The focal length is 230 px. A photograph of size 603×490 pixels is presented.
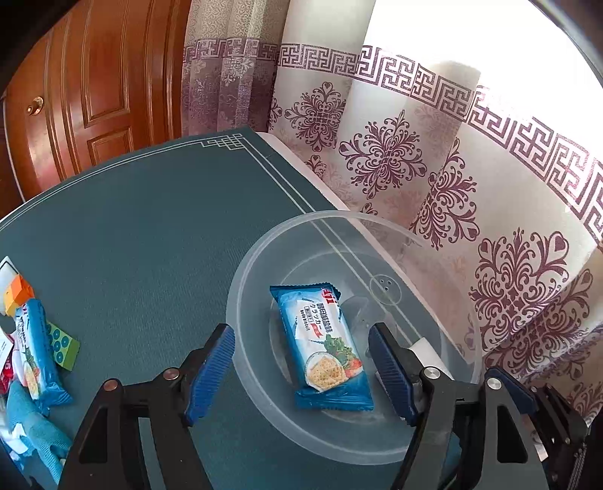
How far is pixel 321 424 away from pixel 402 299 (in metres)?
0.145

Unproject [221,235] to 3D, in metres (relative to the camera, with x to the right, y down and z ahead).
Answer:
(-0.086, -0.030, 0.229)

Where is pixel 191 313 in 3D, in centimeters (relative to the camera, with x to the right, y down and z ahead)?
(-9.2, 4.0, 17.2)

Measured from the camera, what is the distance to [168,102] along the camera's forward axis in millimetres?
592

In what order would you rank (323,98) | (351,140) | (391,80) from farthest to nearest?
(323,98), (351,140), (391,80)

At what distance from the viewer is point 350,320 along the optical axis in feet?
0.634

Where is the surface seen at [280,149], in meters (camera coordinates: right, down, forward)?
(-0.042, -0.207, 0.379)

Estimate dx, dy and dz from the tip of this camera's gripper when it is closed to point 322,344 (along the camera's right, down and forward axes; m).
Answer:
(0.014, 0.020, 0.023)

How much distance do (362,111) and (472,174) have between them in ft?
0.473

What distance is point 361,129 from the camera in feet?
0.792

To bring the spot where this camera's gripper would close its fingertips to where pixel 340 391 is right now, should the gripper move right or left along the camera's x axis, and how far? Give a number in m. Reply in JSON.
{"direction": "right", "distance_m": 0.025}

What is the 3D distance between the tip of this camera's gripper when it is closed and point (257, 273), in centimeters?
6.4

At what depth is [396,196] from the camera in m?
0.332

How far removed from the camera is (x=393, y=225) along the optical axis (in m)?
0.238

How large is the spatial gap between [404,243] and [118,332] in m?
0.295

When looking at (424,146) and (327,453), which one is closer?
(327,453)

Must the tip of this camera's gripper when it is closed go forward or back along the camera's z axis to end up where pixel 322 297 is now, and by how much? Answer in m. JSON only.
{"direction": "forward", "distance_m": 0.047}

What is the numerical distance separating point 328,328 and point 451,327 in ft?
0.469

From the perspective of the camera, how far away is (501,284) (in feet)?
0.499

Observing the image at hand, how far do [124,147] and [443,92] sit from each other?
0.976 metres

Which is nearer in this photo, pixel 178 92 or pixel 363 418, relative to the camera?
pixel 363 418

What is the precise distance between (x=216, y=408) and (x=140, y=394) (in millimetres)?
87

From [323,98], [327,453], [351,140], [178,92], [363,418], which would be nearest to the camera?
[327,453]

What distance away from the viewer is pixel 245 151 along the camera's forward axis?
13.85 inches

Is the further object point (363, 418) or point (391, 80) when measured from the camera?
point (391, 80)

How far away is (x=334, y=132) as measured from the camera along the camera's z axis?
1.302 feet

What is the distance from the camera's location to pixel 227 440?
117 mm
